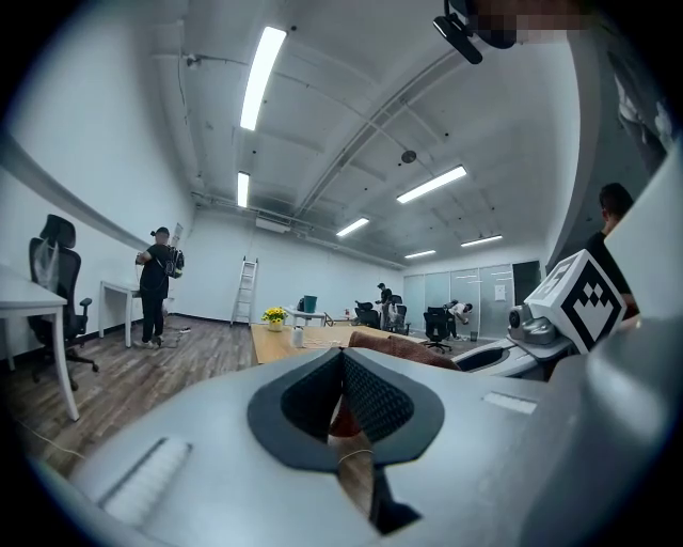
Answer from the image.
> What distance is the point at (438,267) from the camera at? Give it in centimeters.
585.7 centimeters.
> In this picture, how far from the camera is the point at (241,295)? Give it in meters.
3.954 meters.
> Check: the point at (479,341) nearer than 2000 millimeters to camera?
No.
